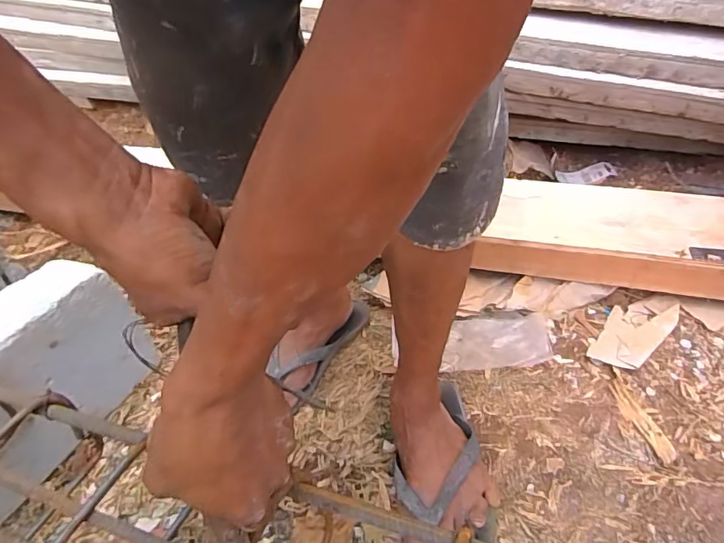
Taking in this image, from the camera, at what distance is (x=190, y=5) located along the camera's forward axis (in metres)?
0.372

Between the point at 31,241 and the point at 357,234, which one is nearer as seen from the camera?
the point at 357,234

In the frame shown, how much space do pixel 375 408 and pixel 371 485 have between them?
110mm

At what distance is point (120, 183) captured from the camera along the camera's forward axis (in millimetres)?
261

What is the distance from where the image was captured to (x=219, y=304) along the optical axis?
216 millimetres

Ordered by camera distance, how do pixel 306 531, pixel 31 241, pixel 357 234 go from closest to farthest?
pixel 357 234 → pixel 306 531 → pixel 31 241

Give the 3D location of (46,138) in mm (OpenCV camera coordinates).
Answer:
(-141, -60, 239)

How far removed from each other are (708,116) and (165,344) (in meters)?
1.004

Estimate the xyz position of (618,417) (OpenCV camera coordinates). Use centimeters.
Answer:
(31.5, 18.0, 58.1)

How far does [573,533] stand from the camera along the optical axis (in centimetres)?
49.0

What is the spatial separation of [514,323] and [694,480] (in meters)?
0.303

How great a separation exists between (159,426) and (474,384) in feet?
1.585

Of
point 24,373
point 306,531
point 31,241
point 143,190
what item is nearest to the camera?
point 143,190

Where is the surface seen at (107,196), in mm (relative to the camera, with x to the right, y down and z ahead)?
(-123, -36, 255)

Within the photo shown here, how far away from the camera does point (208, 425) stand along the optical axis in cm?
25.9

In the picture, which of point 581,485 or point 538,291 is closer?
point 581,485

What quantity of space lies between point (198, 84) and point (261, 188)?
28.0cm

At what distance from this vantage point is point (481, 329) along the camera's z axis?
75.4 cm

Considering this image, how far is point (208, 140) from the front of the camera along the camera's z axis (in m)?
0.451

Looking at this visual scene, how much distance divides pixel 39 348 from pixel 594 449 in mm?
669

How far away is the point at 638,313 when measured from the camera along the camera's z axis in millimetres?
710

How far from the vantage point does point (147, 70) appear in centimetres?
40.2
